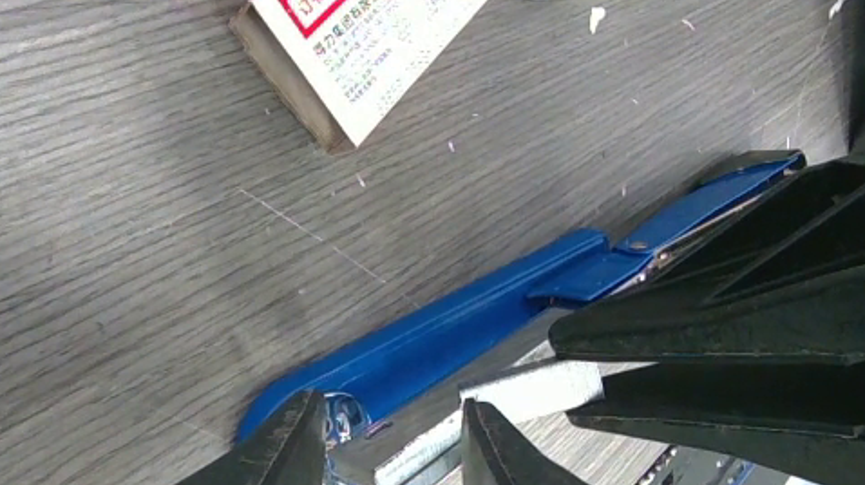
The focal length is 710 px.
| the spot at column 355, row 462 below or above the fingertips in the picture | below |
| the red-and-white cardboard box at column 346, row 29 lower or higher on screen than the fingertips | higher |
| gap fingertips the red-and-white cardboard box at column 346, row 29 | 82 millimeters |
